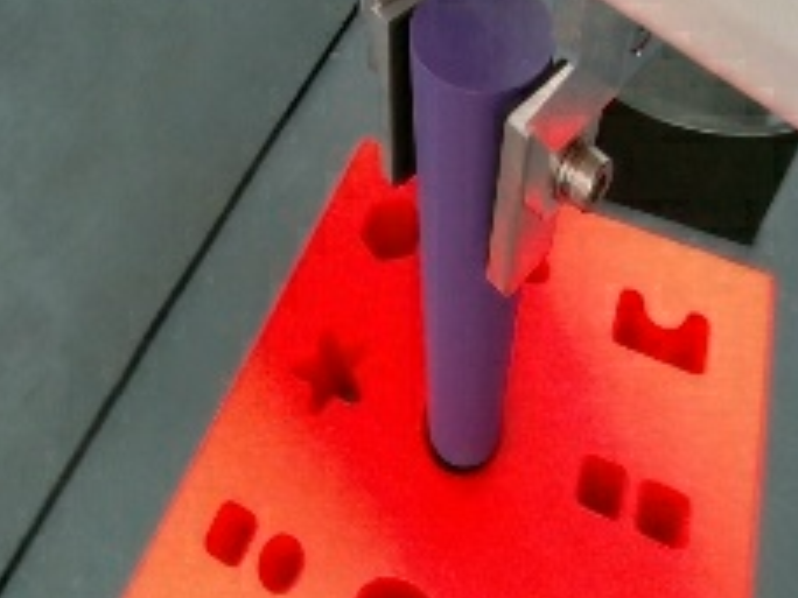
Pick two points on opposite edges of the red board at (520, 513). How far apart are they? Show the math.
Actual size ≈ 23.1 cm
Edge pixels: (218, 418), (752, 587)
Size in pixels = √((752 − 218)² + (587 − 418)²) = 560 px
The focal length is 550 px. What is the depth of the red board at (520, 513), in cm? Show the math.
Depth = focal length × actual size ÷ size in pixels = 550 × 23.1 ÷ 560 = 22.7 cm
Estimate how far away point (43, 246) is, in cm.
30.2
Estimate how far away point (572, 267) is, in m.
0.278
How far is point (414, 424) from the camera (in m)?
0.247
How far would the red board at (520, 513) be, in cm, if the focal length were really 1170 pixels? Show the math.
Depth = focal length × actual size ÷ size in pixels = 1170 × 23.1 ÷ 560 = 48.3 cm
